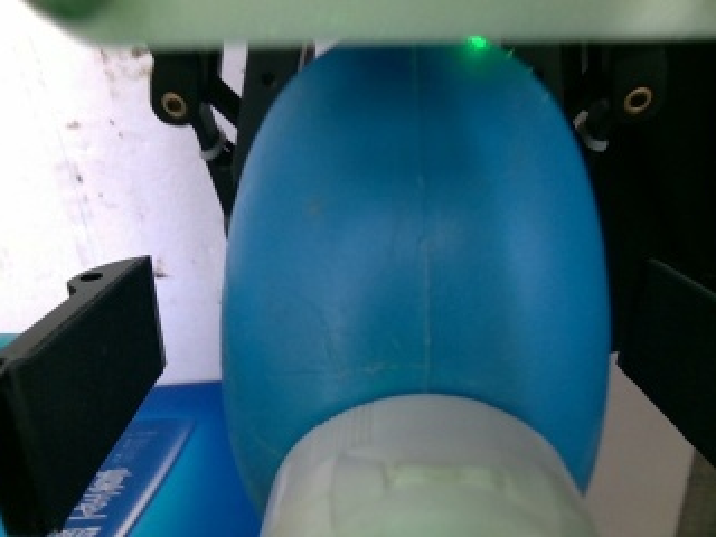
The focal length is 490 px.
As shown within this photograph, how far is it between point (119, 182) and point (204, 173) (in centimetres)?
5.4

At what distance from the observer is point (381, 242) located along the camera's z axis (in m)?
0.07

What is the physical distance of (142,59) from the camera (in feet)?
0.91

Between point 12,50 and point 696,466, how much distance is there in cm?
152.9

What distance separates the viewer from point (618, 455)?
1195 millimetres

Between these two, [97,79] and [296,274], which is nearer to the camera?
[296,274]

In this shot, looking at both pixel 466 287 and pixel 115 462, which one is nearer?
pixel 466 287

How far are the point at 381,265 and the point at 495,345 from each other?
0.02 m

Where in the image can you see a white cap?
[432,479]

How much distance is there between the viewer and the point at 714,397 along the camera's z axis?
7.8 centimetres

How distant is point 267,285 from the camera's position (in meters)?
0.08

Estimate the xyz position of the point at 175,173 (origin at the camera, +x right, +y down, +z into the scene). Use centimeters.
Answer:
(-11.2, -5.9, 29.6)

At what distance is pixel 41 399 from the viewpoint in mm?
63

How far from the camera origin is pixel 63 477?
0.221 ft

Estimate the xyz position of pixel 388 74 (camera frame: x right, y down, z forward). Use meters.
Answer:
(0.004, -0.028, 0.071)

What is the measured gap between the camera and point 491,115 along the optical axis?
0.07m

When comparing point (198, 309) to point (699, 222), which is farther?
point (699, 222)

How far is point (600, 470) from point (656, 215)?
1.07m
